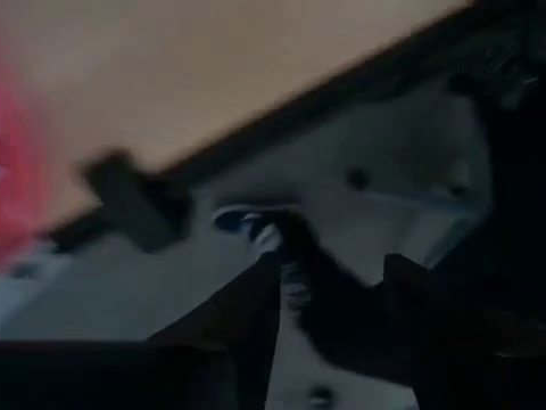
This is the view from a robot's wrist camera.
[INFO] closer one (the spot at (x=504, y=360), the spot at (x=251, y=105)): spot at (x=504, y=360)
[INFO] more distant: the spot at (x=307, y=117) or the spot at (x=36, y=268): spot at (x=36, y=268)
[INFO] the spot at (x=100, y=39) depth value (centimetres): 17.1
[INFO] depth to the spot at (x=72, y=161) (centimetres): 19.9
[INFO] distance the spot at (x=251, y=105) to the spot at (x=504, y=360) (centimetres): 16.2
